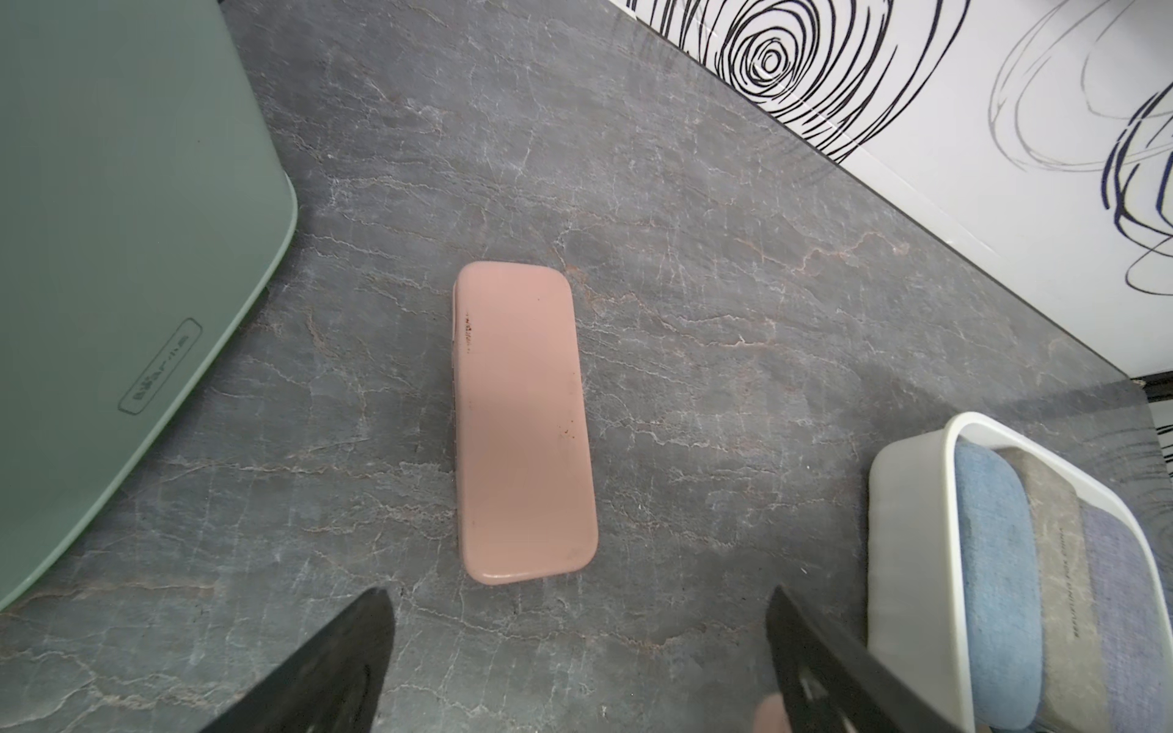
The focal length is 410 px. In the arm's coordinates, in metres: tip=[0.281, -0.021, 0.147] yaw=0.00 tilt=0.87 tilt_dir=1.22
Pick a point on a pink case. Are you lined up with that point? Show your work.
Pink case: at (527, 520)
Spot straight below the gripper: (492, 561)
Gap right in the image ≈ 0.015 m
Gap up in the image ≈ 0.017 m
Image right, in the arm's axes = (cos(yaw), sin(yaw)) = (cos(0.00), sin(0.00)) = (1.000, 0.000)
Image up, in the arm's axes = (-sin(yaw), cos(yaw)) = (0.000, 1.000)
Move = gap right · image right + gap up · image up = 0.015 · (1.000, 0.000) + 0.017 · (0.000, 1.000) = (0.015, 0.017) m
New position = tip + move = (0.281, -0.021) + (0.015, 0.017) = (0.296, -0.004) m
Distance to move = √(0.015² + 0.017²) = 0.023 m
Lined up (within 0.02 m)? 0.023 ≥ 0.02, so no
